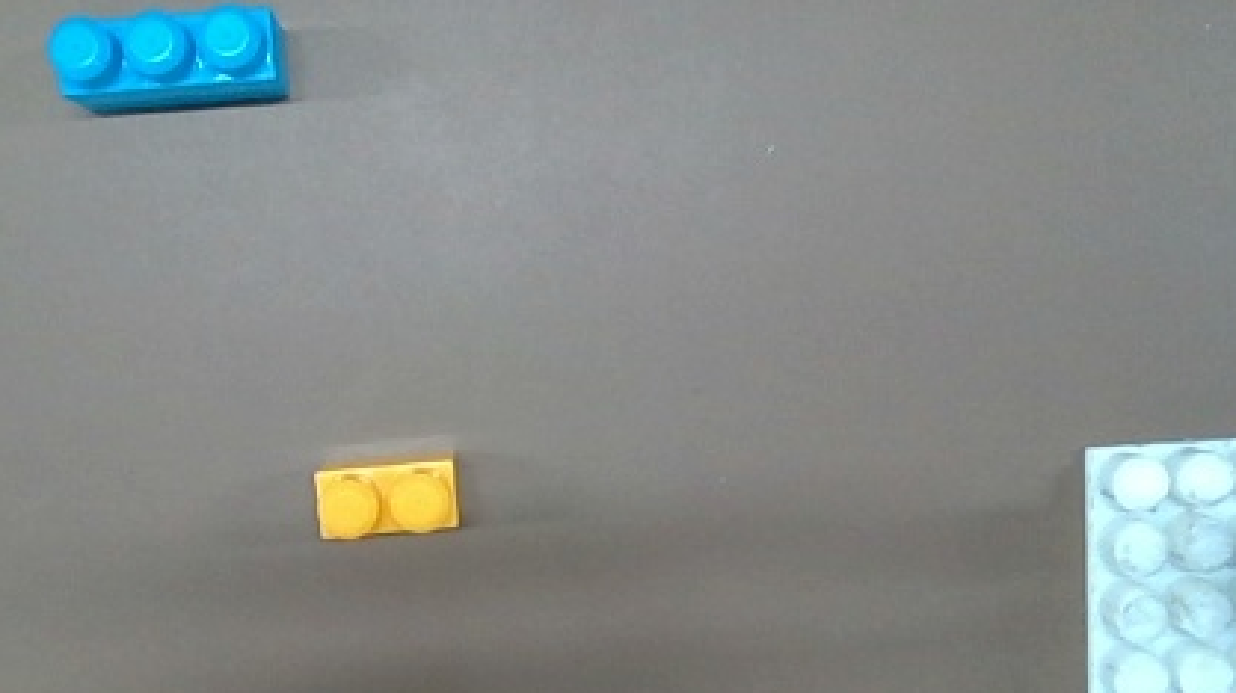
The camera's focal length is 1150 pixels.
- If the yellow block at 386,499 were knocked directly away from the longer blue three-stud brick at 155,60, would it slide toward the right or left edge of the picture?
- right
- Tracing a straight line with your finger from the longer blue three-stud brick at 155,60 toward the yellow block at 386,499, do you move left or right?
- right
